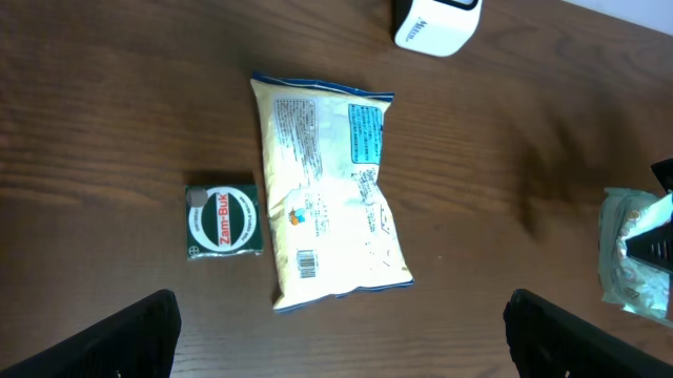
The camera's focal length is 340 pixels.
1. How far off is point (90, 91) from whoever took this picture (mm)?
296 millimeters
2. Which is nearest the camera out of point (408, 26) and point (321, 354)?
point (321, 354)
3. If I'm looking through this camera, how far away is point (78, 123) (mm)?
289 millimeters
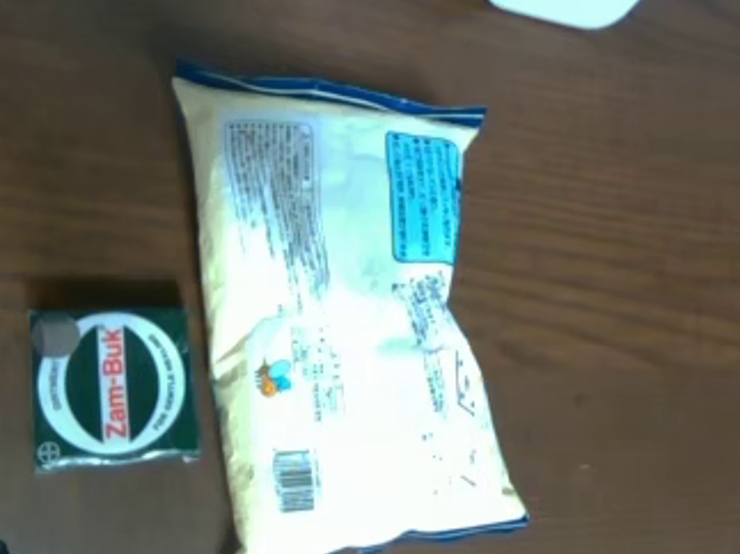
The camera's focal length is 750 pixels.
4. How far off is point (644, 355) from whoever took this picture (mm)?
414 millimeters
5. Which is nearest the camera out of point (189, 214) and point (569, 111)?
point (189, 214)
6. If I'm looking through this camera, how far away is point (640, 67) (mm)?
457 millimeters
